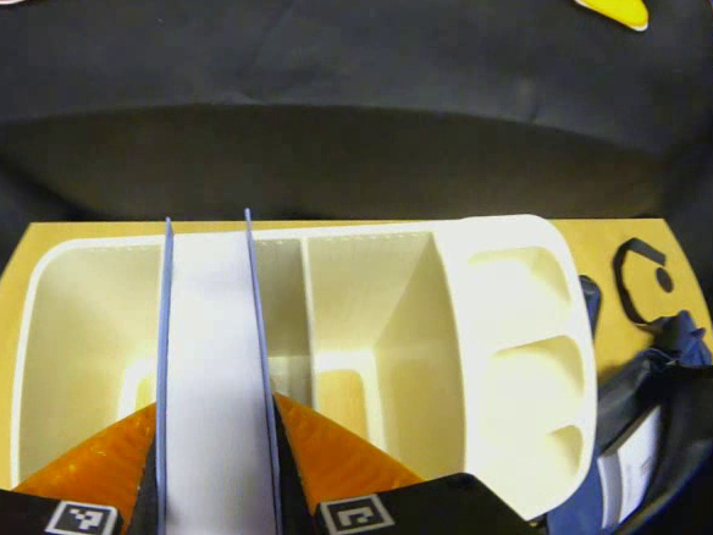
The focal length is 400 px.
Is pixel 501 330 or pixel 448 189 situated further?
pixel 448 189

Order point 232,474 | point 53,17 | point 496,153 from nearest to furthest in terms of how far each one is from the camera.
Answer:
point 232,474 → point 53,17 → point 496,153

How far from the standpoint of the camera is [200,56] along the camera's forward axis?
267 millimetres

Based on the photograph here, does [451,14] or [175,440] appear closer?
[175,440]

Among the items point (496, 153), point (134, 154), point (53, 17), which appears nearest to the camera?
point (53, 17)

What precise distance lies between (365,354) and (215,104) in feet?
1.029

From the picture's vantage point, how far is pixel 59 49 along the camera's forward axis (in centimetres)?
21.6

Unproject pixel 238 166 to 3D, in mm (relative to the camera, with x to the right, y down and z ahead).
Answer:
(-117, -117, 368)

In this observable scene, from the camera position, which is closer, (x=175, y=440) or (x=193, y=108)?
(x=175, y=440)

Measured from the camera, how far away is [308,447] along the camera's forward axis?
106 millimetres

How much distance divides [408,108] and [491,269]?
193 millimetres

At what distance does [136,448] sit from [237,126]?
32.5cm

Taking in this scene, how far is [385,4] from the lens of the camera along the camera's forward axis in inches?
10.22

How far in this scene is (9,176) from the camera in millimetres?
317

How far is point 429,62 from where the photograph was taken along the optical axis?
0.309 m

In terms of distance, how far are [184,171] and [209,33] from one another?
16.9cm

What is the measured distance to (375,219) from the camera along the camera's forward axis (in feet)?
1.503

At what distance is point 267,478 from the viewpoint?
103mm

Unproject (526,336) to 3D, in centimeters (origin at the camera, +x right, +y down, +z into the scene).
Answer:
(12.1, 5.3, 24.4)

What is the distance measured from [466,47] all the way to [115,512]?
40.9cm

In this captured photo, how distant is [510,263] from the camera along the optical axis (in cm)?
25.7

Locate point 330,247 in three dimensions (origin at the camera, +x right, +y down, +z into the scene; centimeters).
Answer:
(-1.6, -1.4, 24.4)

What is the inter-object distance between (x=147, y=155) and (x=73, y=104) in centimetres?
10.1
